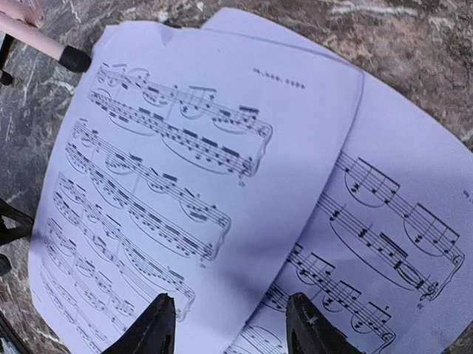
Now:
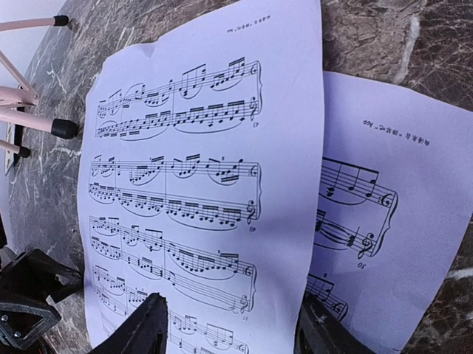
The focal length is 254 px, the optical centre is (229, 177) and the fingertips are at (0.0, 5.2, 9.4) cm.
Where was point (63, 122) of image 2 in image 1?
[77, 52]
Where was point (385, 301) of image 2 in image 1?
[423, 336]
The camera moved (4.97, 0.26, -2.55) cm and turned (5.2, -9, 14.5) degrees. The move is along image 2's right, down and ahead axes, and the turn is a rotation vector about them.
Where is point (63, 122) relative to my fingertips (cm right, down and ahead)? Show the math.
In image 1: (77, 52)
Lens distortion: large, but it has little effect on this depth
With the camera's turn undone = (77, 52) rotated by (-5.2, 9, -14.5) degrees = (110, 120)
Parallax in x = 110 − 63 = 47 px
Pixels from centre = 110 − 229 = -119 px
Depth = (focal length × move right − pixels from centre × move ahead) / parallax = (254 × 4.97 − (-119) × (-2.55)) / 47 = (1262.38 − 303.45) / 47 = 958.93 / 47 = 20.4 cm
Right of the camera ≈ -15.9 cm
Down from the camera ≈ -5.3 cm
From the fingertips = (right, down, depth) − fingertips = (-15.9, -5.3, 20.4) − (0.0, 5.2, 9.4) = (-15.9, -10.5, 11.0) cm
Between the fingers? no
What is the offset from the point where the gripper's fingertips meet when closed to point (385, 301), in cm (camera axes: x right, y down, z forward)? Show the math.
In image 1: (423, 336)
Lens distortion: too large to triangulate
Estimated depth ≈ 7.6 cm
Right of the camera ≈ 5.9 cm
Down from the camera ≈ 4.7 cm
From the fingertips = (right, down, depth) − fingertips = (5.9, 4.7, 7.6) − (0.0, 5.2, 9.4) = (5.9, -0.5, -1.8) cm
Between the fingers? no
